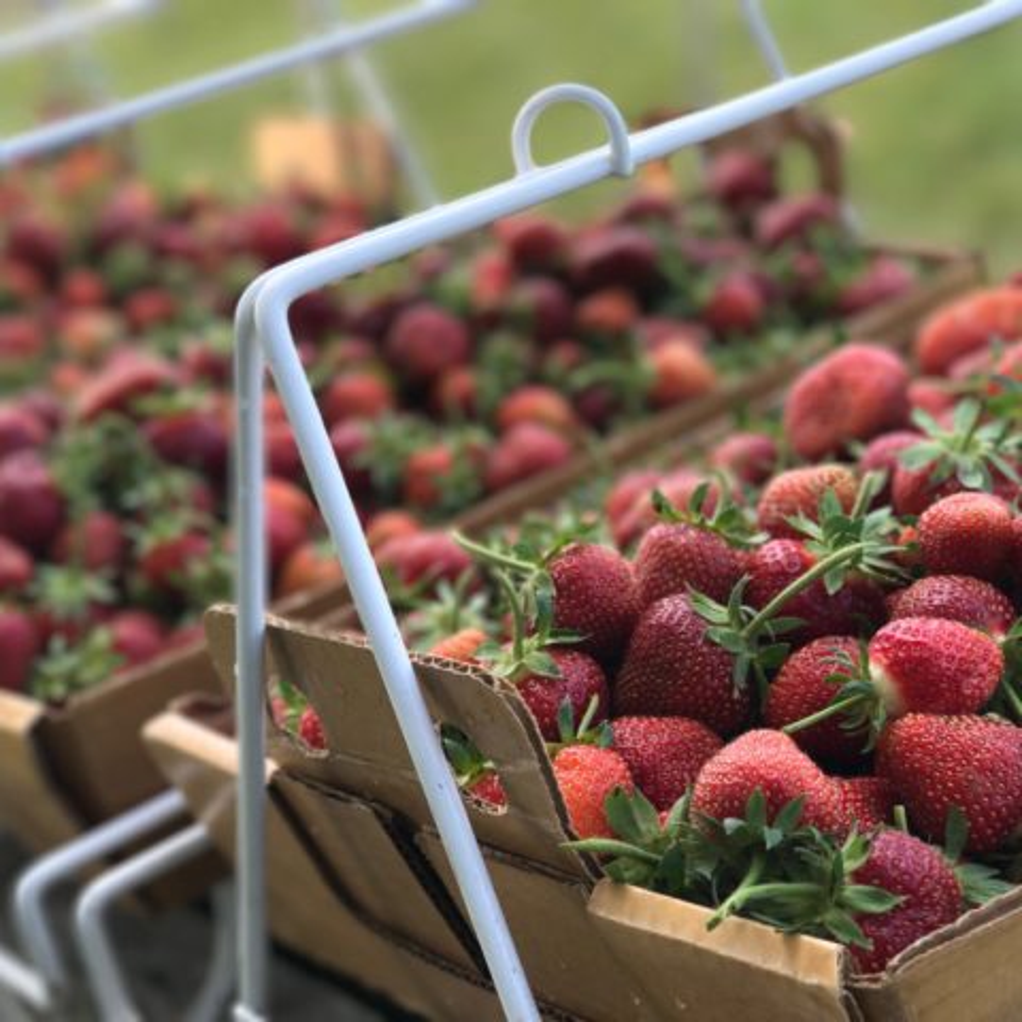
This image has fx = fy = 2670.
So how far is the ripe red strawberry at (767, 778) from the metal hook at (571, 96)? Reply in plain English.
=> ~18.4 cm
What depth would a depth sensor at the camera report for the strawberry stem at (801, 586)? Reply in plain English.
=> The camera is 71.1 cm from the strawberry stem at (801, 586).
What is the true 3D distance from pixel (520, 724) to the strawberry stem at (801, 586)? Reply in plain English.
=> 10.0 cm
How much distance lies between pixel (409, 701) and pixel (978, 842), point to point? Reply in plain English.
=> The distance is about 14.9 cm.
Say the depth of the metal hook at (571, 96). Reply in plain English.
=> The metal hook at (571, 96) sits about 69.7 cm away.
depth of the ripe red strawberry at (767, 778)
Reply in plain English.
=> The camera is 67.0 cm from the ripe red strawberry at (767, 778).
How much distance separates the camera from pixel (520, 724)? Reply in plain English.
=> 65.4 cm or so.
